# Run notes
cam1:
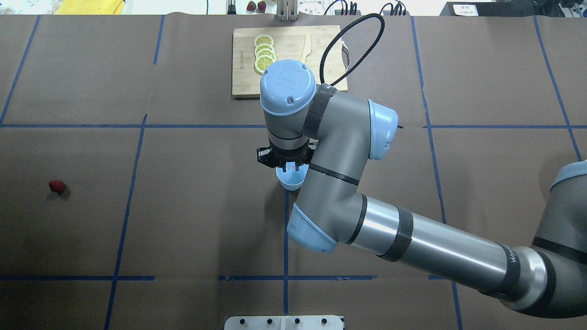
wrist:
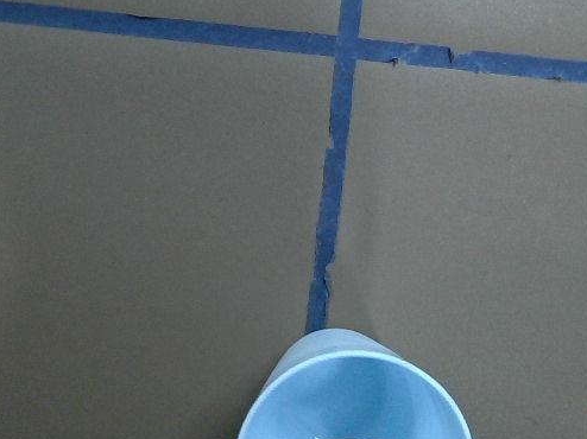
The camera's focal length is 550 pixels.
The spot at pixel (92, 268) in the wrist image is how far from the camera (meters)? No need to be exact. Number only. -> 0.26
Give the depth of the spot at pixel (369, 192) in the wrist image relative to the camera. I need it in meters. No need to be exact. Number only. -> 0.25
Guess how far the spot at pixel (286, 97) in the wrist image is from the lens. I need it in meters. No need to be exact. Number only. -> 0.25
